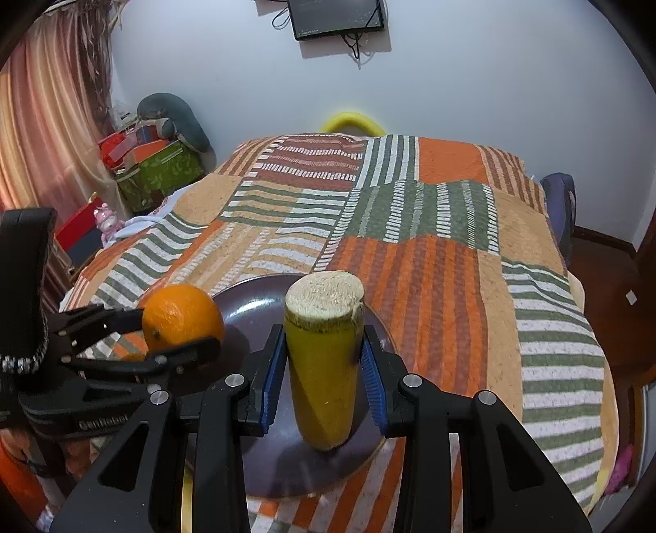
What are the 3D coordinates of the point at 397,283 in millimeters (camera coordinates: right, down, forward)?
(73, 12, 235)

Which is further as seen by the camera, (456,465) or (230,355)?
(230,355)

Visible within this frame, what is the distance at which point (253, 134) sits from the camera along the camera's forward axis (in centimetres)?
124.8

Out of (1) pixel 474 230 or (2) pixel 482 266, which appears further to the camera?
(1) pixel 474 230

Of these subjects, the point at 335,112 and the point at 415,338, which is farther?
the point at 335,112

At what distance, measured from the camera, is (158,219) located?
62.3 centimetres

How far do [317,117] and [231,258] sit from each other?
108.1 centimetres

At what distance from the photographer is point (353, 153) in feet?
1.460

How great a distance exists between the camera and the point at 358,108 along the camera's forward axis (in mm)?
1007

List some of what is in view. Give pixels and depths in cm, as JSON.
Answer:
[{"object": "grey cushion", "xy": [174, 115], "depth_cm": 110.3}]

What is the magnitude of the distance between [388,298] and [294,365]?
143 mm

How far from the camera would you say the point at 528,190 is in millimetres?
300

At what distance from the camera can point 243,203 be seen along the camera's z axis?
0.393m

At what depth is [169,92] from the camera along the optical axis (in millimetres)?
1114

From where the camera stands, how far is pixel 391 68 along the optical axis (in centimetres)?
81.1

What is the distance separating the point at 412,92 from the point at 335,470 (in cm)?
124.7

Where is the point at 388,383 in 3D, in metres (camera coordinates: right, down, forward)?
(0.022, 0.037, 0.076)

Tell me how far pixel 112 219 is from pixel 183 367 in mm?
963
